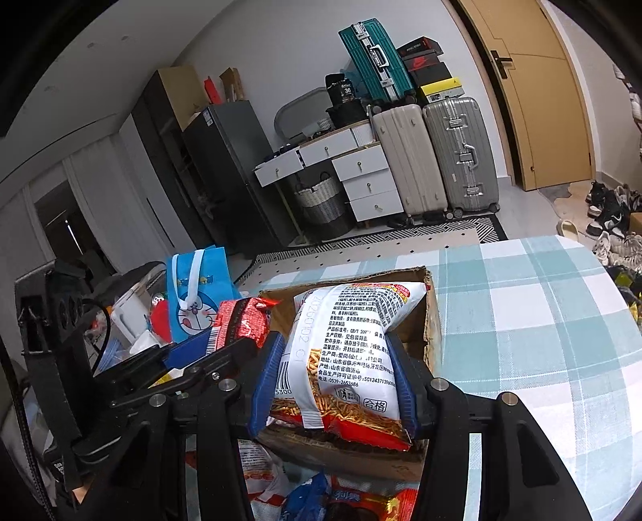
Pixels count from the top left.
(1) Need the camera-distance difference: the spot at [470, 237] minus the spot at [237, 397]. Report lengths in m. Round it. Return JSON.
Solution: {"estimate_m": 1.2}
(2) How far is the spot at [470, 237] from the spot at [356, 110] in m? Round it. Return JSON.
Solution: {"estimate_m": 1.1}
(3) Quick one: the spot at [165, 233] or the spot at [356, 110], which is farther out from the camera? Return JSON.
Solution: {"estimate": "spot at [165, 233]"}
(4) I'd like to know which is nearer the camera: the spot at [200, 443] or the spot at [443, 90]. Return JSON.
Solution: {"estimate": "spot at [200, 443]"}
(5) What's the length of the vector from the spot at [273, 118] to the spot at [165, 233] in m? Round it. Return JSON.
Solution: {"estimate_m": 2.0}
